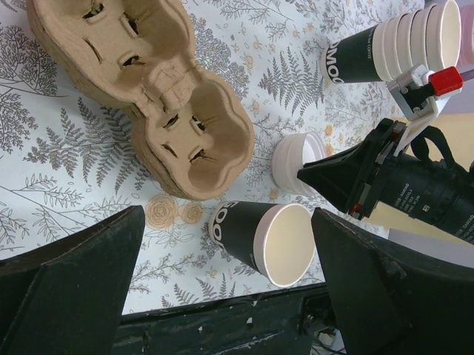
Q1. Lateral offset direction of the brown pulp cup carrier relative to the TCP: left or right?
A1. Left.

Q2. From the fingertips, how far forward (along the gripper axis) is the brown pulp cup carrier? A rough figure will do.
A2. 166 mm.

